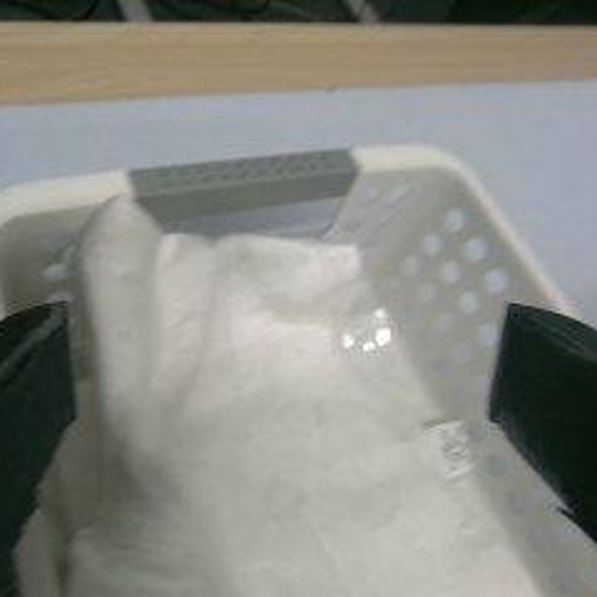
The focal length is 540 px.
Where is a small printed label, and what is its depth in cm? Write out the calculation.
Location: (446, 434)
Opposite edges: (444, 422), (457, 475)
Size in pixels = sqrt((457 - 444)**2 + (475 - 422)**2) = 55 px
Real size ~ 2.1 cm
Distance from the camera = focal length * real size / size in pixels = 540 * 2.1 / 55 = 20.6 cm
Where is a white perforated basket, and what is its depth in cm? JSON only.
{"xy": [396, 200], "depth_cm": 21.2}
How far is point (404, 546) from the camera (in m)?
0.176
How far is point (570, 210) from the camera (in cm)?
33.2
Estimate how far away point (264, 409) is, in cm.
18.4
